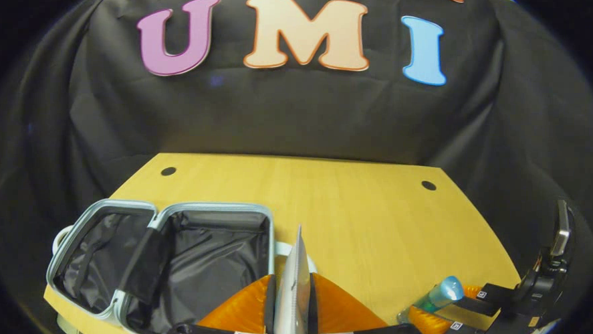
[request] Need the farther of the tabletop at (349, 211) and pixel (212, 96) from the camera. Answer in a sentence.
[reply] Depth comparison of the tabletop at (349, 211) and pixel (212, 96): the farther is pixel (212, 96).
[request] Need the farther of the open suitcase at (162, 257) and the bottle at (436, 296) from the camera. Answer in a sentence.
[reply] Depth comparison of the open suitcase at (162, 257) and the bottle at (436, 296): the farther is the open suitcase.
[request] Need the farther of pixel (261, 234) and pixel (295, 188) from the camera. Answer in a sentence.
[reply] Depth comparison of pixel (261, 234) and pixel (295, 188): the farther is pixel (295, 188).
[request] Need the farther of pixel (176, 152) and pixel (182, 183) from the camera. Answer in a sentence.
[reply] Depth comparison of pixel (176, 152) and pixel (182, 183): the farther is pixel (176, 152).
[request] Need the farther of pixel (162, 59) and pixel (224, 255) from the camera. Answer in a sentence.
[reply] Depth comparison of pixel (162, 59) and pixel (224, 255): the farther is pixel (162, 59).
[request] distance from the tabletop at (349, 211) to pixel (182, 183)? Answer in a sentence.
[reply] In the real scene, the tabletop at (349, 211) and pixel (182, 183) are separated by 47.8 centimetres, point to point.
